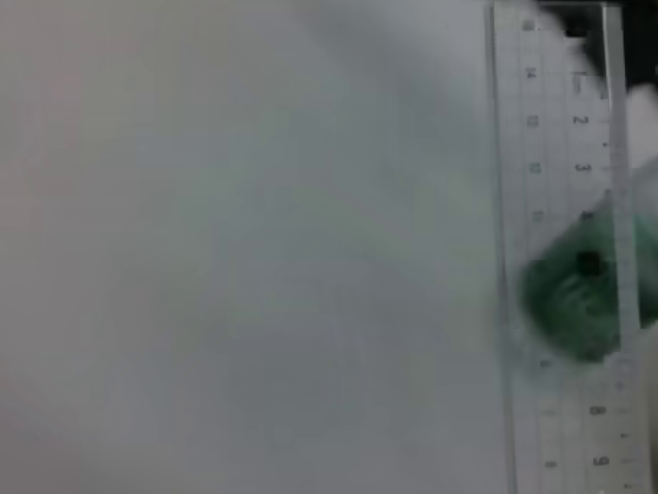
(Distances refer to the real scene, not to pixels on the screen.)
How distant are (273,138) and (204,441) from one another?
151 millimetres

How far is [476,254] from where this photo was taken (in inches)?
16.95

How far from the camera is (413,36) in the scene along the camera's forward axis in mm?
495

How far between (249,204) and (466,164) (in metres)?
0.140

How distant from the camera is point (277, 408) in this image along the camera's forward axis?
0.334 metres

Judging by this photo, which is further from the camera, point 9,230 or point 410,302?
point 410,302

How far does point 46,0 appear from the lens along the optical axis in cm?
37.8

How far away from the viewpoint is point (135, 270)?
33.5cm

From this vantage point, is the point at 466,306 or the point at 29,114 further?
the point at 466,306

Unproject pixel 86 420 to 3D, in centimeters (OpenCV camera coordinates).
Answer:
(-8.1, 5.8, 29.7)

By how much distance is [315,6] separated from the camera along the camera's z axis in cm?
46.5

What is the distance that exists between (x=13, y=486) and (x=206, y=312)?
0.094 m

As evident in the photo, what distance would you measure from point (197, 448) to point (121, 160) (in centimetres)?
12.2

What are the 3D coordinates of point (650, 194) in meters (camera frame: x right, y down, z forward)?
(0.133, -0.022, 0.358)

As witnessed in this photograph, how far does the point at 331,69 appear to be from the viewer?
0.447 metres

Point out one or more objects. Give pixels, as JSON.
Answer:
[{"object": "ruler", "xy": [566, 323]}]

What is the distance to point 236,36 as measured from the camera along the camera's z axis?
0.425 metres
